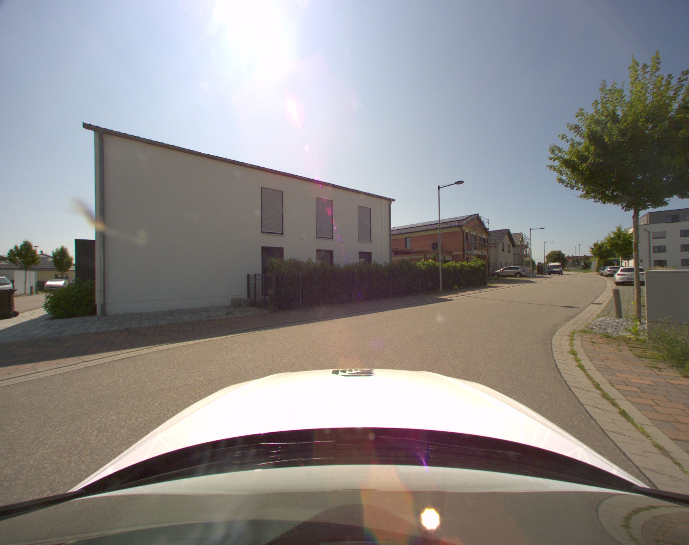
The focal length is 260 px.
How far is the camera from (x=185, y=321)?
24.6ft

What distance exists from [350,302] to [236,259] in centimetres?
518

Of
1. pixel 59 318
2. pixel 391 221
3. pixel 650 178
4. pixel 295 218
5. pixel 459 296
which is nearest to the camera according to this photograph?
pixel 650 178

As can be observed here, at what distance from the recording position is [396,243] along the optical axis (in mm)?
33170

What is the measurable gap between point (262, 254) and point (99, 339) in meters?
6.77

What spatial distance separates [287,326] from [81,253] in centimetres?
1027

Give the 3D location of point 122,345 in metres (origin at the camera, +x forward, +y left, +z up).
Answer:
(5.22, 4.60, -1.49)

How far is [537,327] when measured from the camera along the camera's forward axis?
658 cm

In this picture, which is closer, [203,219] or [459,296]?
[203,219]

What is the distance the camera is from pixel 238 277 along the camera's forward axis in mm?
11039

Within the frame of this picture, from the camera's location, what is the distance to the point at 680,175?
5593mm

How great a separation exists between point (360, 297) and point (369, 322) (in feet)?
14.4

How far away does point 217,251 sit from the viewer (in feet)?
34.5

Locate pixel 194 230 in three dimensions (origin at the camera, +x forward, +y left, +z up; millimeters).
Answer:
(10020, 6036, 1569)

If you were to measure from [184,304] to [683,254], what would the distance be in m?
82.2

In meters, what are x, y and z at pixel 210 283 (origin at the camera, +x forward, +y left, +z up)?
(10.26, 5.53, -0.50)

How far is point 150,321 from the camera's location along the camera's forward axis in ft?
24.3

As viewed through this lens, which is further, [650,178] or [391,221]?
[391,221]

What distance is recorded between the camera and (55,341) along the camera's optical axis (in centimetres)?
542

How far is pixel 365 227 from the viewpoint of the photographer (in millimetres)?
15618

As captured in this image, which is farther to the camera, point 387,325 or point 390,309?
point 390,309

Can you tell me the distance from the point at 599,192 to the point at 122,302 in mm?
14552

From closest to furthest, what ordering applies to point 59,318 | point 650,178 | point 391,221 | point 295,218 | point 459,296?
1. point 650,178
2. point 59,318
3. point 295,218
4. point 459,296
5. point 391,221
